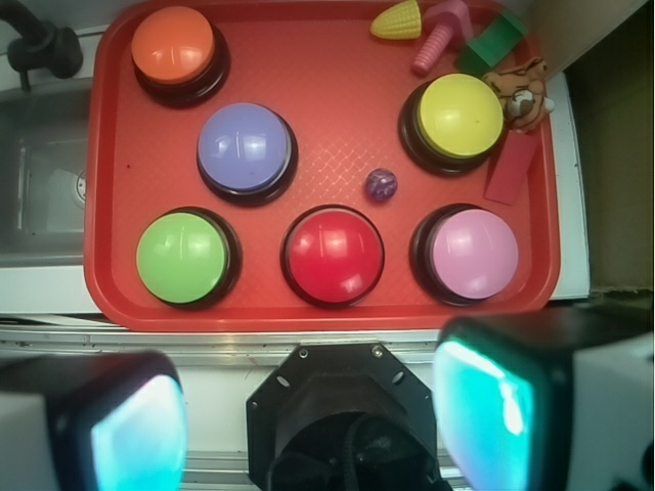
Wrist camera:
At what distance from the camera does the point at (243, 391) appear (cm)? 28.6 cm
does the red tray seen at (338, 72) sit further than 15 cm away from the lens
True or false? True
